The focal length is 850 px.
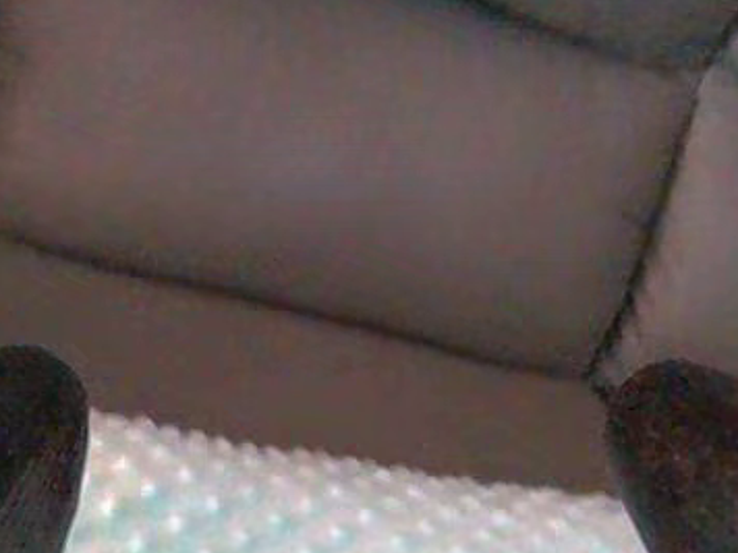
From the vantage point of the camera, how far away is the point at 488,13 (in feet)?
2.081

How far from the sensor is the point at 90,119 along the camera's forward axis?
22.76 inches

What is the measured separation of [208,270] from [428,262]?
163 millimetres

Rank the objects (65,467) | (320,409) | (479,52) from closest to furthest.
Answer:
(65,467), (320,409), (479,52)

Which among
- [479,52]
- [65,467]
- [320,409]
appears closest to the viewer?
[65,467]

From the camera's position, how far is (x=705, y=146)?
27.26 inches

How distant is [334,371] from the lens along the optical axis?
0.591m

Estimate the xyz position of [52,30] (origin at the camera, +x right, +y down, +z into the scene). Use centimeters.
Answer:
(-22.0, -17.1, 57.7)

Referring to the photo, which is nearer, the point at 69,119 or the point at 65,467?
the point at 65,467

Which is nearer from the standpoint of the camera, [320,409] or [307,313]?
[320,409]

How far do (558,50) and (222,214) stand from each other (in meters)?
0.279

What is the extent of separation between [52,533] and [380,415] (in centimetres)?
49.6

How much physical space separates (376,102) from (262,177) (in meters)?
0.097

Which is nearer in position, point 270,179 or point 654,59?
point 270,179

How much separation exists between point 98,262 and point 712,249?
48.0cm

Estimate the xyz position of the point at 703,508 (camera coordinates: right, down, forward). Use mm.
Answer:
(33, 23, 83)

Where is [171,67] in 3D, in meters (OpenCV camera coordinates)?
(-0.137, -0.144, 0.580)

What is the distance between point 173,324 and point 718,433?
1.705 feet

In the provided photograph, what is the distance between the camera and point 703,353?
2.309 feet

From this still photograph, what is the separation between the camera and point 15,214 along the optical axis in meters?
0.590

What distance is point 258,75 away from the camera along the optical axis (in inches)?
23.17

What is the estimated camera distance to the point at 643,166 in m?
0.680

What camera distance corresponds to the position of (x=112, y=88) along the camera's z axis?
1.894 ft
